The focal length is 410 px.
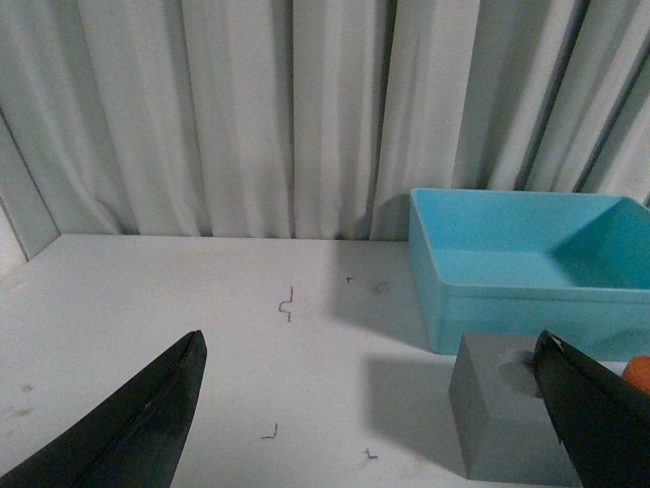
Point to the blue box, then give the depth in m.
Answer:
(528, 266), 0.600 m

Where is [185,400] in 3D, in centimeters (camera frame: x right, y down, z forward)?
(-3.0, 3.3, 8.8)

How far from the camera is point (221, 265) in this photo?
0.596 meters

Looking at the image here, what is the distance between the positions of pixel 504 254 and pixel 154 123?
0.546 m

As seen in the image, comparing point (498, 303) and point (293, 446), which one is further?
point (498, 303)

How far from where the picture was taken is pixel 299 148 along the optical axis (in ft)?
1.861

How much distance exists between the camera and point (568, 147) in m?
0.561

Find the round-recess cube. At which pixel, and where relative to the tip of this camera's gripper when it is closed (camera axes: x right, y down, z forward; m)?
[503,417], offset (0.119, 0.098, 0.186)

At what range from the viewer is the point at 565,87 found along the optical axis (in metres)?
0.527

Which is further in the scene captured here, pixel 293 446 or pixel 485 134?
pixel 485 134

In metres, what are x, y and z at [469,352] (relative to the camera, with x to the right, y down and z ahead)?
(0.123, 0.086, 0.342)

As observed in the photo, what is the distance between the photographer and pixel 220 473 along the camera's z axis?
0.338 metres

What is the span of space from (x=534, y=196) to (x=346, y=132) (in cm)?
28.8

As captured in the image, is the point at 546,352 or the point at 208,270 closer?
the point at 546,352

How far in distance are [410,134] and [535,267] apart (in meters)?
0.272

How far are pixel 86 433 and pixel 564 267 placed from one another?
2.178 feet

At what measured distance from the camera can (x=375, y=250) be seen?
636mm

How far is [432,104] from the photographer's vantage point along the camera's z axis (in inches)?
20.74

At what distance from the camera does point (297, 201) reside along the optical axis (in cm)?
62.1
